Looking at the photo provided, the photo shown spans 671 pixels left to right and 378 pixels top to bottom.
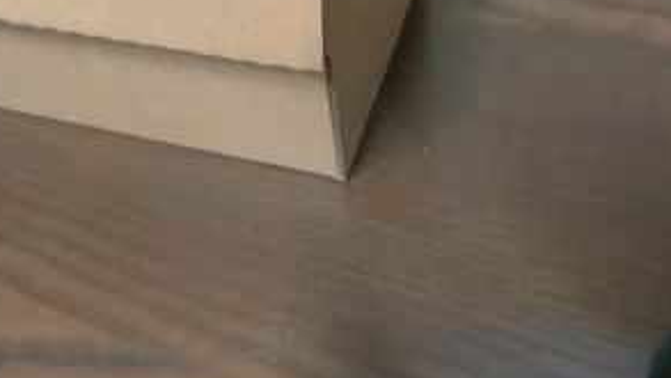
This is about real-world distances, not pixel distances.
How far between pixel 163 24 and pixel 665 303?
175 millimetres

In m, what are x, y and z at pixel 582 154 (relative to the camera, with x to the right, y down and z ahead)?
(0.088, -0.013, 0.272)

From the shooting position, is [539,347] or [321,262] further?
[321,262]

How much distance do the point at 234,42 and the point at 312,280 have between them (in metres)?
0.084

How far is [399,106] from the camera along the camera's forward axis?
0.959 ft

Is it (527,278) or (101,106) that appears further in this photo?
(101,106)

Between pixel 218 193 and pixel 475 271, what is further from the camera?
pixel 218 193

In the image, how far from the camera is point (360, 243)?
0.257 metres

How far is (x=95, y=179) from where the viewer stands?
11.12 inches

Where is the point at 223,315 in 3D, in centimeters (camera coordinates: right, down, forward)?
(-3.7, 4.1, 24.6)

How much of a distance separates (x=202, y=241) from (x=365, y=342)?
68mm

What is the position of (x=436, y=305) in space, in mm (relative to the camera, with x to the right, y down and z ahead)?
(31, 36, 242)

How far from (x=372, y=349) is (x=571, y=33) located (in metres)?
0.160

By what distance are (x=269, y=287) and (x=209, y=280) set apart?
21 mm

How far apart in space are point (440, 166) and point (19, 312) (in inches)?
6.14

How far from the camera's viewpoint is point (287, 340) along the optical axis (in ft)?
0.784

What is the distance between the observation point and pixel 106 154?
29.0cm

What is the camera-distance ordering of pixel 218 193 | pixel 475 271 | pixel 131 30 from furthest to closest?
pixel 218 193 > pixel 475 271 > pixel 131 30

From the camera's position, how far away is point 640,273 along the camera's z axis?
0.244 m

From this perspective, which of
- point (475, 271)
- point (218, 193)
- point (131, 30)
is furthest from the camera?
point (218, 193)

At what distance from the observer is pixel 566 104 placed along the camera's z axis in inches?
11.28

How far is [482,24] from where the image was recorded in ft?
1.036

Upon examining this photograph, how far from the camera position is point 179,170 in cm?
28.2
